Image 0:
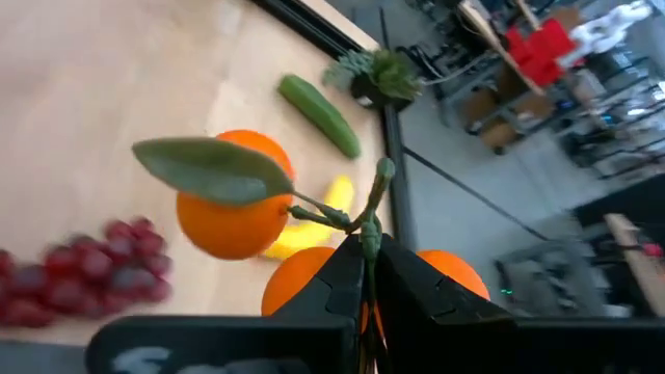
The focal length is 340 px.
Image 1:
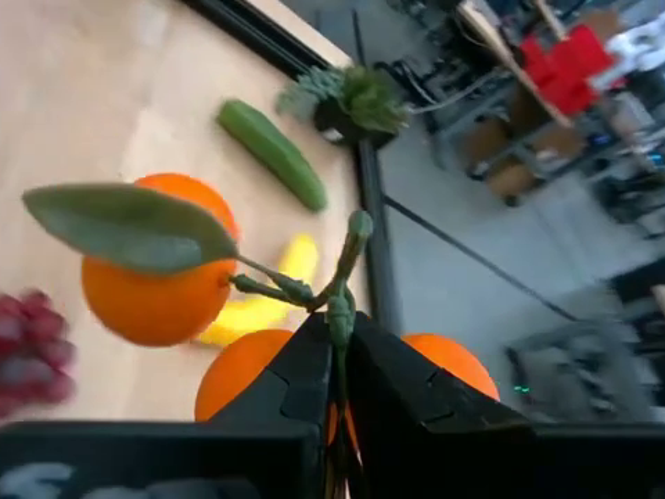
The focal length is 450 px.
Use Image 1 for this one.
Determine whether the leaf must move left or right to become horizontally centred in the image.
Right.
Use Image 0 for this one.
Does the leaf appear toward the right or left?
Left.
